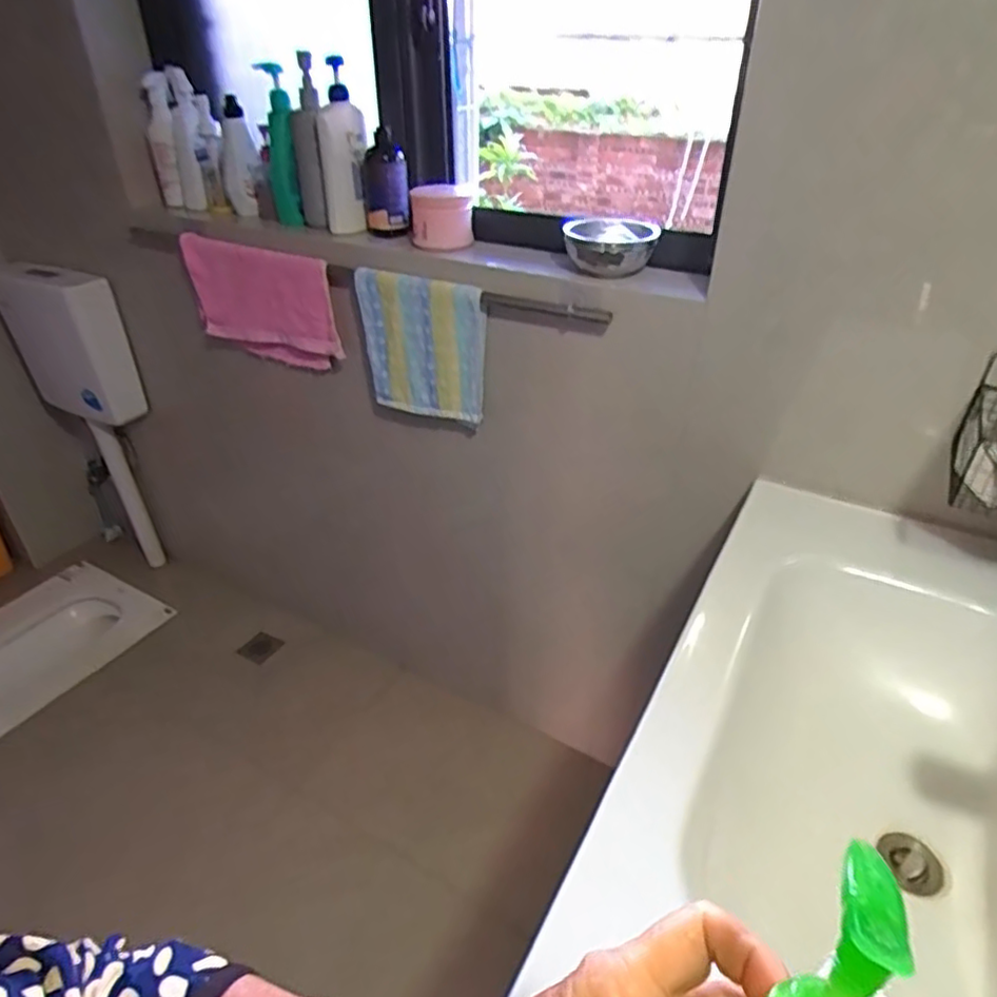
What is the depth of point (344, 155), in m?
1.119
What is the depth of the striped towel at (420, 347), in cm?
110.9
